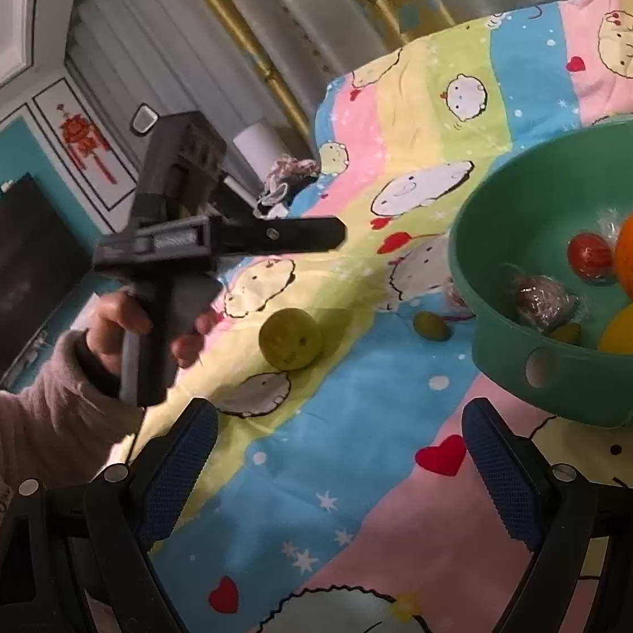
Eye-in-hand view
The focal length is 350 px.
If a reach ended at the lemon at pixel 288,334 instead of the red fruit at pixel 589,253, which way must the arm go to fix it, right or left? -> Right.
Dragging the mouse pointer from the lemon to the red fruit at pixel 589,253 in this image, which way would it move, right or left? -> Right.
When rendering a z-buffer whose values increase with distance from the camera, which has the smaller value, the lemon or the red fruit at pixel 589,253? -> The red fruit.
